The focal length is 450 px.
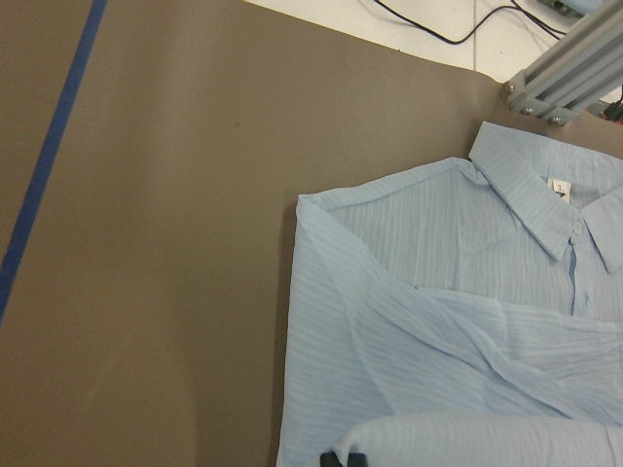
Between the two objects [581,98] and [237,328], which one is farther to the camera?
[581,98]

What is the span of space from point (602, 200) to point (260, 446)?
38.9cm

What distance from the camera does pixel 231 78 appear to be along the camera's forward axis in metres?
0.363

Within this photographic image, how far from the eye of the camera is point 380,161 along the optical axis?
0.382 metres

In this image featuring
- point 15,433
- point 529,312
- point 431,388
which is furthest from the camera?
point 529,312

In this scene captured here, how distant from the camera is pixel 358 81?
1.309ft

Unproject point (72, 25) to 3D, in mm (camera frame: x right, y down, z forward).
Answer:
(-179, -157, 337)

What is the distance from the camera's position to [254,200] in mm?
340

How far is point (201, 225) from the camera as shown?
323mm

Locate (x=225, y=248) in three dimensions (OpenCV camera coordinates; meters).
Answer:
(-0.062, 0.009, 0.323)

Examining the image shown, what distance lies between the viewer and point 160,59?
34.9 cm

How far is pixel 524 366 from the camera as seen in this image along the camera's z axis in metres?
0.364

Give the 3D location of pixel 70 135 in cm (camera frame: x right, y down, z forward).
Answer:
(-16.8, -7.0, 31.4)

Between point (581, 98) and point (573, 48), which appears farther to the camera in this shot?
point (581, 98)

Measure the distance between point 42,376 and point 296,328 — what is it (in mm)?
159

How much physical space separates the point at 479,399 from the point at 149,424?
236 millimetres

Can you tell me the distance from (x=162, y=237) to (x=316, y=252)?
0.365ft

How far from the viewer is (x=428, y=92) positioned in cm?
41.8

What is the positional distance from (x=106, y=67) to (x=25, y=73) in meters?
0.053

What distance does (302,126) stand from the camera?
1.214ft

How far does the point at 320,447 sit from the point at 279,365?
6.0cm

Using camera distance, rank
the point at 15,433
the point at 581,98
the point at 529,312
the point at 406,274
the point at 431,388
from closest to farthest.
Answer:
the point at 15,433 → the point at 431,388 → the point at 406,274 → the point at 529,312 → the point at 581,98
